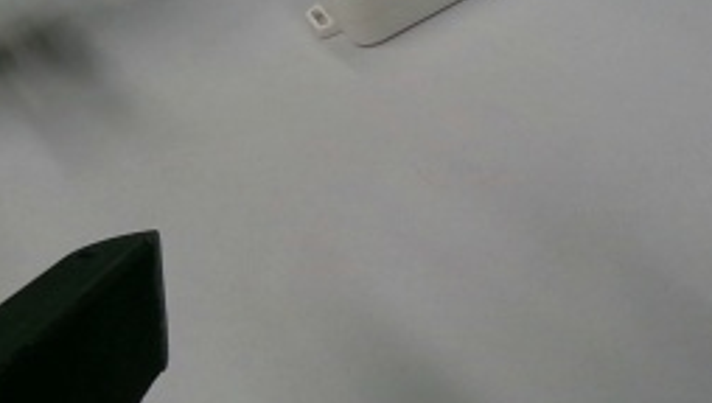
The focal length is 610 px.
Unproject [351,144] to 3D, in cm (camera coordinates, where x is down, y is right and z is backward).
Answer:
(-2.2, -0.1, -23.3)

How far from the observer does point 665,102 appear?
196 millimetres

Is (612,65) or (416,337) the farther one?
(612,65)

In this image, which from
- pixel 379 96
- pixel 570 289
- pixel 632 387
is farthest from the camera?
pixel 379 96

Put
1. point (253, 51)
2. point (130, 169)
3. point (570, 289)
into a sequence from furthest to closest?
1. point (253, 51)
2. point (130, 169)
3. point (570, 289)

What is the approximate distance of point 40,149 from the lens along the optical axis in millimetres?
300

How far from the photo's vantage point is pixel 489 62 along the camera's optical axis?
0.236 m

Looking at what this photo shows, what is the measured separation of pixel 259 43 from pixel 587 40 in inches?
5.97

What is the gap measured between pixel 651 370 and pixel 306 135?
15.0 cm

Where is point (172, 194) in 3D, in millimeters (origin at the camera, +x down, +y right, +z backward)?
(-3, -73, -248)

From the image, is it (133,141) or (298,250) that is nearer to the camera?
(298,250)

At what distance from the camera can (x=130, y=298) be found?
0.086 meters

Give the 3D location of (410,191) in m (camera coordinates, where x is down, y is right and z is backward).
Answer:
(-0.003, 0.019, -0.209)

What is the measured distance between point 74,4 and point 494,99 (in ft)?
0.979

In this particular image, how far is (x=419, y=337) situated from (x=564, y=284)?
44 millimetres

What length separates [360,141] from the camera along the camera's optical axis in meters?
0.232

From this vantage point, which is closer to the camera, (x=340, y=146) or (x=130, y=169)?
(x=340, y=146)

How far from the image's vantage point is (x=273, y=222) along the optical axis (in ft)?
0.725

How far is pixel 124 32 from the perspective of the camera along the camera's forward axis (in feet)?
1.142

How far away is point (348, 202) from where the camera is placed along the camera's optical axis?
0.215 meters

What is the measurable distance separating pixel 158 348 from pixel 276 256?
11.7 cm

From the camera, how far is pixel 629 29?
0.222 metres
